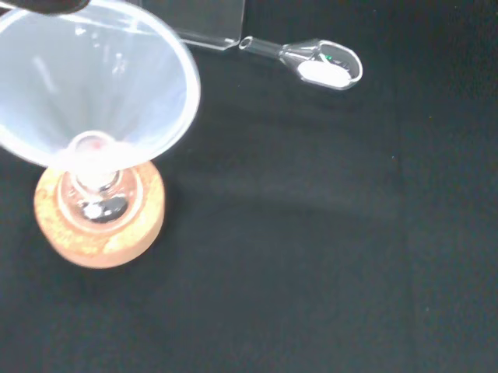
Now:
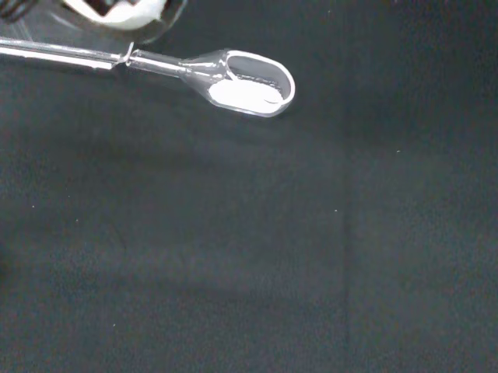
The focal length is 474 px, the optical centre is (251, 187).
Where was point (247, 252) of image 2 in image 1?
[336, 184]
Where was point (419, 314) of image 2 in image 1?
[449, 225]
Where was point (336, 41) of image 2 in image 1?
[382, 34]
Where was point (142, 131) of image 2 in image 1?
[254, 98]
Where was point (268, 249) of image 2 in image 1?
[350, 183]
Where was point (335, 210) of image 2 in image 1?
[391, 158]
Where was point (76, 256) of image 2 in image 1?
[225, 184]
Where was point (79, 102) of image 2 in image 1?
[207, 76]
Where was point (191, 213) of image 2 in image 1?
[296, 157]
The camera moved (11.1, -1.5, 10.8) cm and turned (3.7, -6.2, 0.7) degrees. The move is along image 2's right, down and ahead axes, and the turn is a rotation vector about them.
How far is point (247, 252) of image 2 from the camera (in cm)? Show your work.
In image 1: (336, 184)
Lens distortion: small
Corrected for the turn = (336, 184) rotated by (-3.7, 6.2, -0.7) degrees = (391, 214)
Shift in x = 391 − 247 = 144 px
Pixels from centre = 391 − 251 = 140 px
Depth = (focal length × move right − pixels from centre × move ahead) / shift = (474 × 11.1 − 140 × 10.8) / 144 = (5261.4 − 1512) / 144 = 3749.4 / 144 = 26.0 cm
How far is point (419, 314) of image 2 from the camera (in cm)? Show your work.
In image 1: (449, 225)
Lens distortion: small
Corrected for the turn = (449, 225) rotated by (-3.7, 6.2, -0.7) degrees = (515, 256)
Shift in x = 515 − 419 = 96 px
Pixels from centre = 515 − 251 = 264 px
Depth = (focal length × move right − pixels from centre × move ahead) / shift = (474 × 11.1 − 264 × 10.8) / 96 = (5261.4 − 2851.2) / 96 = 2410.2 / 96 = 25.1 cm
